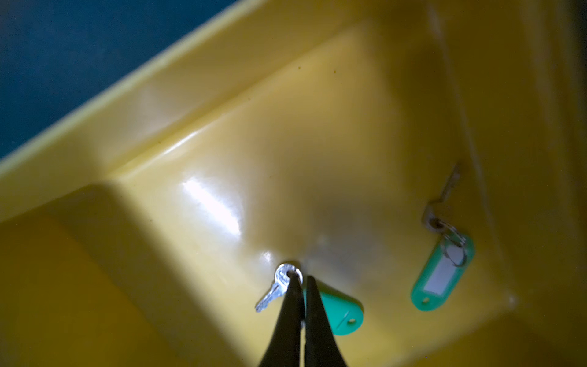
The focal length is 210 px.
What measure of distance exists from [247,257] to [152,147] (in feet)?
0.220

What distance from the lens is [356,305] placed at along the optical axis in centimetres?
11.8

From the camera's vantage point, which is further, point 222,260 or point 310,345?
point 222,260

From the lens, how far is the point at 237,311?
115 millimetres

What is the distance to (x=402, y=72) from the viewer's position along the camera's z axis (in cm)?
9.5

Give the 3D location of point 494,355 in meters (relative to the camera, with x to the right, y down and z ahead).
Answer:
(0.115, 0.095, 0.117)

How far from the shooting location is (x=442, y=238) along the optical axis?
0.113 metres

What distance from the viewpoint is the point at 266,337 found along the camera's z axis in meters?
0.120

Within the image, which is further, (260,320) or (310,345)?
(260,320)

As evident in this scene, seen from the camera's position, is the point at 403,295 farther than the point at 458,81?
Yes

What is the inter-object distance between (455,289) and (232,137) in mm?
151

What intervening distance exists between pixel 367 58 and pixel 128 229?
0.444ft

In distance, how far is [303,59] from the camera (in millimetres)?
91

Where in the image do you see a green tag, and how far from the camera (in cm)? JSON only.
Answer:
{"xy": [339, 313], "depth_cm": 11.7}

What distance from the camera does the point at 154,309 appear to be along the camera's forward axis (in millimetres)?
111

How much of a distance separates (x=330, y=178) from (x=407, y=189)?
4.1 cm

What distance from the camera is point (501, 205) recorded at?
0.105 metres

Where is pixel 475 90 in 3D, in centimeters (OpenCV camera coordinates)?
(8.3, -3.7, 9.3)
